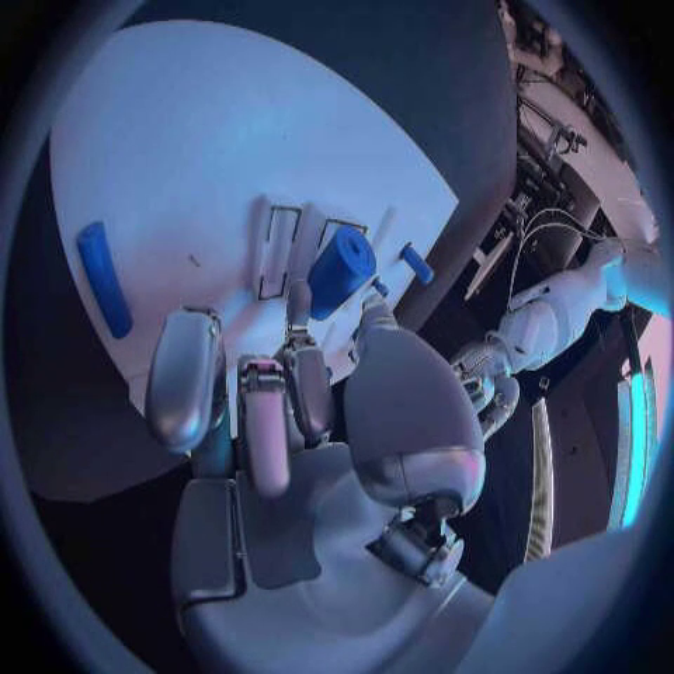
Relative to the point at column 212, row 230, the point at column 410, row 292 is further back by 10.4in.
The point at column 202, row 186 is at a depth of 2.7in.
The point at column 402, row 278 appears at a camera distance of 10.7in.
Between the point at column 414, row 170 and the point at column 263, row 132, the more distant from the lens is the point at column 414, row 170.
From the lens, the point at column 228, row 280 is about 4.5in away.
